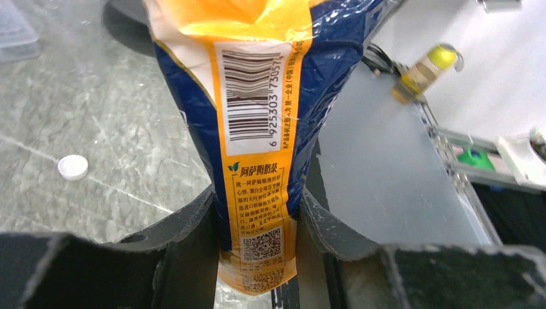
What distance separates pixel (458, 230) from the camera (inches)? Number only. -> 23.6
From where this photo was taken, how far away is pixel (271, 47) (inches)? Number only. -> 2.7
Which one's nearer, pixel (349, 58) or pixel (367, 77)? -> pixel (349, 58)
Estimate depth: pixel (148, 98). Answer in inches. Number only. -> 18.4
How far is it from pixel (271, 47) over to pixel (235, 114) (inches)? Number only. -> 0.8
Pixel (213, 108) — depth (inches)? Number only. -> 3.0
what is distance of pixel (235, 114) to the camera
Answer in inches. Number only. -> 3.1
